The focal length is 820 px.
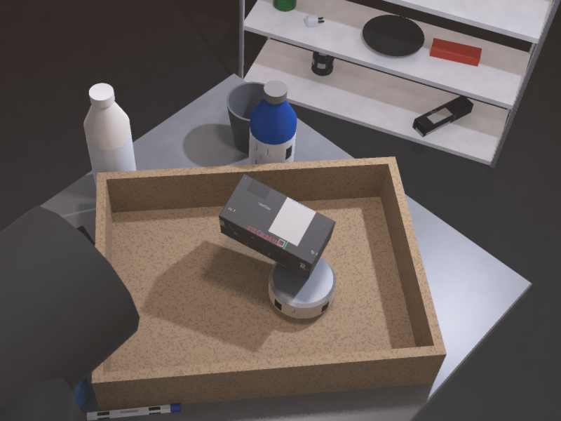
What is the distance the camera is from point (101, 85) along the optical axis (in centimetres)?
101.9

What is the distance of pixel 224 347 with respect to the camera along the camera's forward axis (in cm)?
101.3

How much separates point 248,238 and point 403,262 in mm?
209

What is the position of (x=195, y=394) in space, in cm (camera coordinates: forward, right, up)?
(95.1, -9.9, -21.3)

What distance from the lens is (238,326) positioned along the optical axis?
3.384 feet

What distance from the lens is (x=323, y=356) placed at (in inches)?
36.71

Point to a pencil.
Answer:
(133, 412)

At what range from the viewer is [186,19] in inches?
101.91

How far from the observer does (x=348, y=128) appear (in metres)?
2.34

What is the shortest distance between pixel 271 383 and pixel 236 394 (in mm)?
46

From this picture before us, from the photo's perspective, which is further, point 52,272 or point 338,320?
point 338,320

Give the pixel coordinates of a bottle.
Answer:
(273, 127)

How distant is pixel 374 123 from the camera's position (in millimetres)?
2337

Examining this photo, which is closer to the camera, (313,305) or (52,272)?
(52,272)

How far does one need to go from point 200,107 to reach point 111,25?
1.41 m

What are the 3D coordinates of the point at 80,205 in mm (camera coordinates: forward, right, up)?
(1137, -276, 7)

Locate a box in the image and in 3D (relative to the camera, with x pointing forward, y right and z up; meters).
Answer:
(275,226), at (0.983, -0.005, -0.019)

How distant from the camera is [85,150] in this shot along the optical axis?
223.9cm

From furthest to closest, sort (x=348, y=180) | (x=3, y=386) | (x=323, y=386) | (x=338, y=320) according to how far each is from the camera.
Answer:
(x=348, y=180), (x=338, y=320), (x=323, y=386), (x=3, y=386)

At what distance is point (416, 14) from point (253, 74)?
2.013ft
